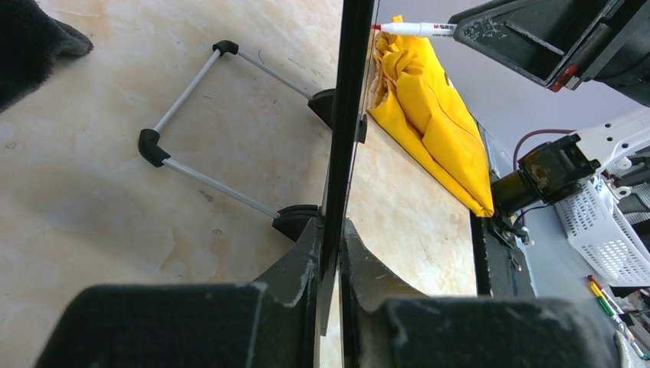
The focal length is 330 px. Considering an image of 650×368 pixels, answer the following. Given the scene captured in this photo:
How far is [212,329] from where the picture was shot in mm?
32

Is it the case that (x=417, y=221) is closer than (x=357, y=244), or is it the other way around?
(x=357, y=244)

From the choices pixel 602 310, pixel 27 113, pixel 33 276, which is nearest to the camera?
pixel 33 276

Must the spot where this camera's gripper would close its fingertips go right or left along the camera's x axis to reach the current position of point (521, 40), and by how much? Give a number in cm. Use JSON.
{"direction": "right", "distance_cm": 13.9}

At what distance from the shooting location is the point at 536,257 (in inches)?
23.57

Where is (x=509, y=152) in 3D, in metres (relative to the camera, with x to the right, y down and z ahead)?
(0.466, -0.082, 0.857)

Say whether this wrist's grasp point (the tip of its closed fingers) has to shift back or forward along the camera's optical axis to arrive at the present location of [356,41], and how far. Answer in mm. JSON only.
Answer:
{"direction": "back", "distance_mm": 76}

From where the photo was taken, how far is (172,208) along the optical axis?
19.6cm

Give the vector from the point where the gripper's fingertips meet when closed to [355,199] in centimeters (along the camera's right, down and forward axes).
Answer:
(2.4, -0.4, 17.5)

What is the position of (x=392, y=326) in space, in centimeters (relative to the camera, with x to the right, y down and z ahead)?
(0.8, 1.7, 4.1)

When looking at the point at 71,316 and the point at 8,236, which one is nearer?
the point at 71,316

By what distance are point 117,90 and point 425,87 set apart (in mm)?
343

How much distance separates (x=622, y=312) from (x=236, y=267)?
3.069ft

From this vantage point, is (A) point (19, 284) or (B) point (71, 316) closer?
(B) point (71, 316)

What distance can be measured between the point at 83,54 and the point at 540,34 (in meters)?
0.31

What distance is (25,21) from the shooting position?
15.9 centimetres

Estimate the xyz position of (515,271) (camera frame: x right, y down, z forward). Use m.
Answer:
(0.273, 0.129, 0.484)

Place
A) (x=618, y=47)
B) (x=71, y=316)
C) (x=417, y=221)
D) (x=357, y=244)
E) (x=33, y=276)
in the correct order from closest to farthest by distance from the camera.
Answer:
(x=71, y=316) → (x=357, y=244) → (x=33, y=276) → (x=618, y=47) → (x=417, y=221)

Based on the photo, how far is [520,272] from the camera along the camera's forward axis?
1.633 feet

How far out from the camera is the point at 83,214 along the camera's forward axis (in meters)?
0.16

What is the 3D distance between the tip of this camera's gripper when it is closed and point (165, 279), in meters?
0.10

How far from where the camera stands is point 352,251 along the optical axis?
0.11 metres

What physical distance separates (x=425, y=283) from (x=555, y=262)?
1.594 feet

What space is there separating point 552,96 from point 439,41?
288 millimetres

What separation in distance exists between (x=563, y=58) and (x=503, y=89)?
0.59 m

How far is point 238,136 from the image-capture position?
0.26 m

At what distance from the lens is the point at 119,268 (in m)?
0.16
